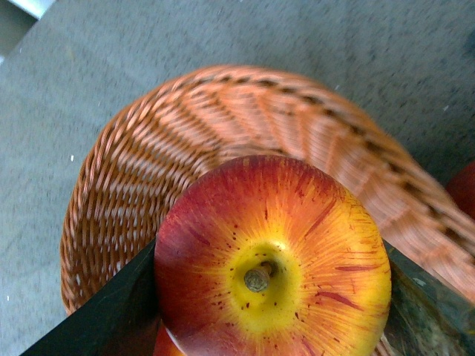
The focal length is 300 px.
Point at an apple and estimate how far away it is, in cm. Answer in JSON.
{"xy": [271, 262], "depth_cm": 7.5}
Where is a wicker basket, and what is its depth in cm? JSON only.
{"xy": [268, 98], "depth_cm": 17.0}
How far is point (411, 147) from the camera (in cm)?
19.8
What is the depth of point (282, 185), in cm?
7.5
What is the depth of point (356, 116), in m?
0.14
